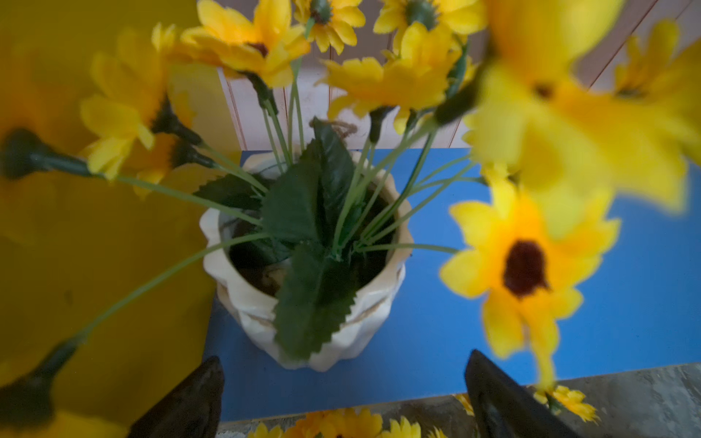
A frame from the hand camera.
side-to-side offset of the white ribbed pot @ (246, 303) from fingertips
left by 32 millimetres
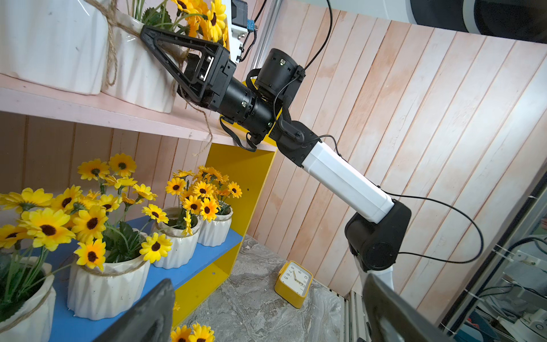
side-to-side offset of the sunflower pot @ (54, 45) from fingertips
left by 149 millimetres
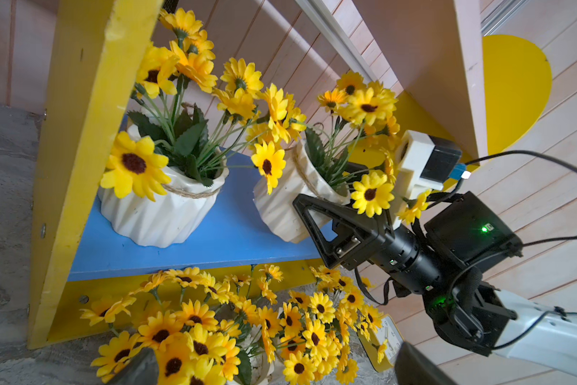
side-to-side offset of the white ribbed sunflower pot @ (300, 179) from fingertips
right by 25 millimetres
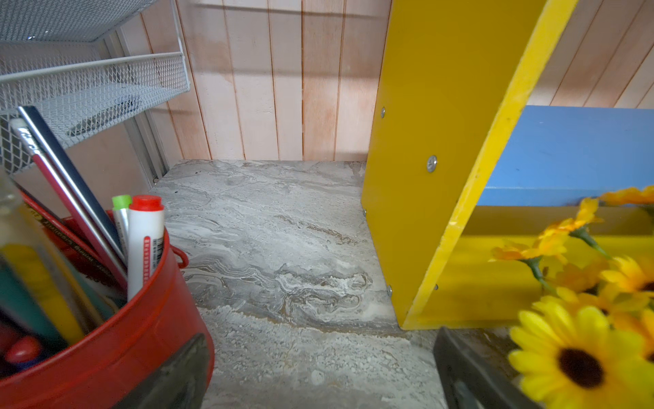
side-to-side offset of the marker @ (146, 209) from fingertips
left by 90 millimetres
